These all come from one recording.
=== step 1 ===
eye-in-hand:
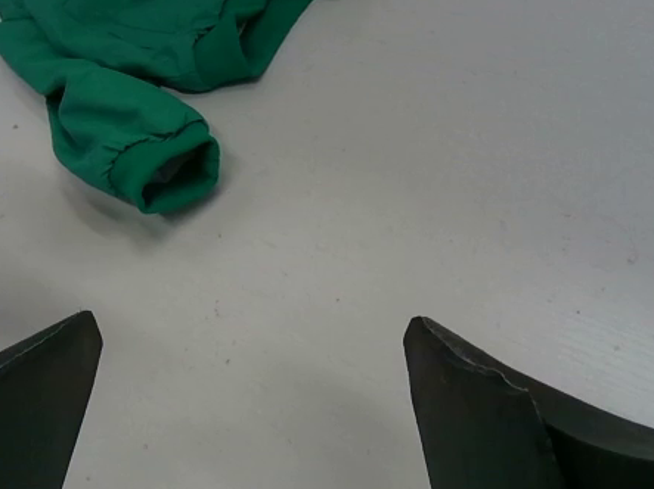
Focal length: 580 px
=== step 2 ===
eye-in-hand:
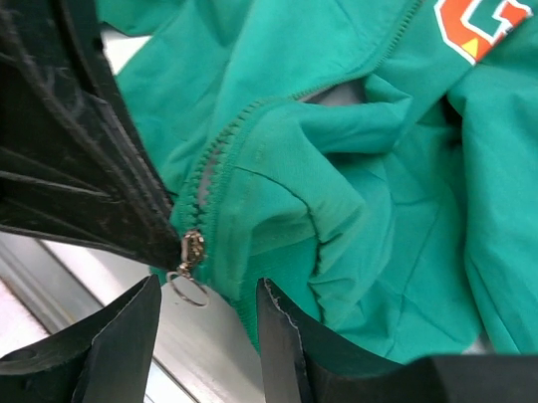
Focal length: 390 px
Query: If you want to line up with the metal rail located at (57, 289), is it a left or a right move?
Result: left
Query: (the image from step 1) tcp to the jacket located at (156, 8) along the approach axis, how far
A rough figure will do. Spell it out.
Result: forty-one centimetres
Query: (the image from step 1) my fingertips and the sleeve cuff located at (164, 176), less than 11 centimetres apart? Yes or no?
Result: no
